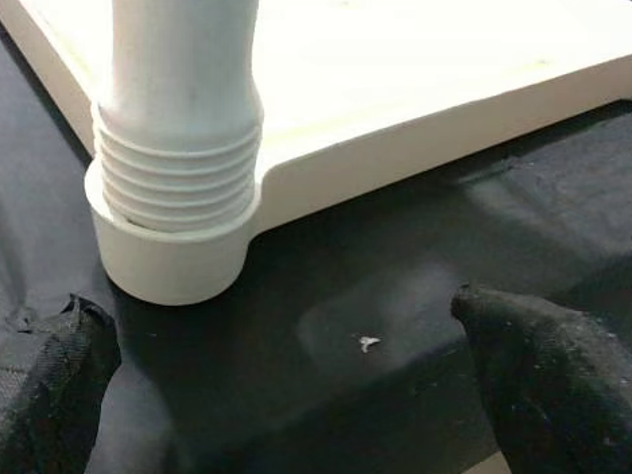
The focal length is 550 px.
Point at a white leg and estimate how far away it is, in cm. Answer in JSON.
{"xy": [171, 194], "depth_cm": 15.5}
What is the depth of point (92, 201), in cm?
17.6
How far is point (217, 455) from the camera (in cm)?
16.5
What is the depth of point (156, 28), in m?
0.13
